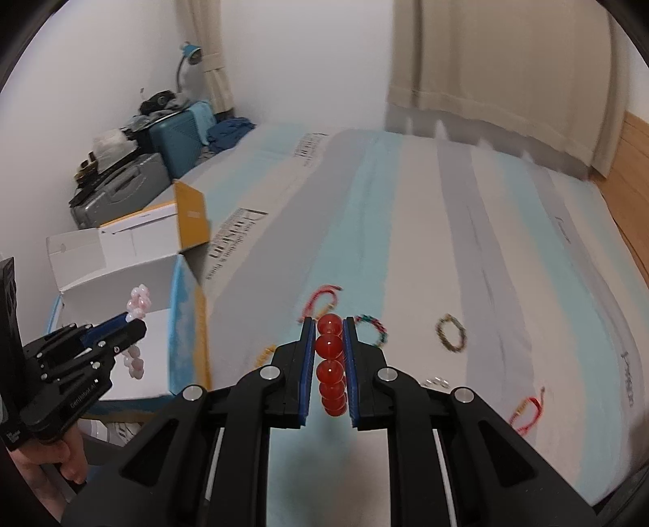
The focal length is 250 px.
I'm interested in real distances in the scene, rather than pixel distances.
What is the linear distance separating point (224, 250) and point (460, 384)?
0.530m

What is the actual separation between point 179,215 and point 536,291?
71.9 cm

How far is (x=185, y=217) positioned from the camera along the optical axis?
384 mm

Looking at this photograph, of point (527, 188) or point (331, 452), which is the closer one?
point (331, 452)

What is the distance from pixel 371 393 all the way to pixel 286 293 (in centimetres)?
37.8

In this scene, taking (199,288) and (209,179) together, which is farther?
(209,179)

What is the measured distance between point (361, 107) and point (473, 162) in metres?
0.565

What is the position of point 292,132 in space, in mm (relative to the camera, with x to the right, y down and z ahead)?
(-180, -608, 1027)

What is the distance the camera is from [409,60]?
69.1 cm

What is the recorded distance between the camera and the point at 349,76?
89.5cm

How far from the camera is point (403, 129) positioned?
1.022 m

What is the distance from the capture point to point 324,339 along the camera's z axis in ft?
0.384

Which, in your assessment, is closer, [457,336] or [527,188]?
[457,336]

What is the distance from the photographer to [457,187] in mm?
715

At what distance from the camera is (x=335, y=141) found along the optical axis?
0.946 meters

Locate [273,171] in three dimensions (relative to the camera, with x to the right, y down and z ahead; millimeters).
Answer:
(-204, -328, 820)

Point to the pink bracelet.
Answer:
(138, 304)

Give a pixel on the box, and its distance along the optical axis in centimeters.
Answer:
(122, 276), 32.4 centimeters

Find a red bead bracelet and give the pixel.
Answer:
(331, 360)

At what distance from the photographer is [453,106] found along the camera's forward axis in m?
0.794

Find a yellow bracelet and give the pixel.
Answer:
(265, 352)
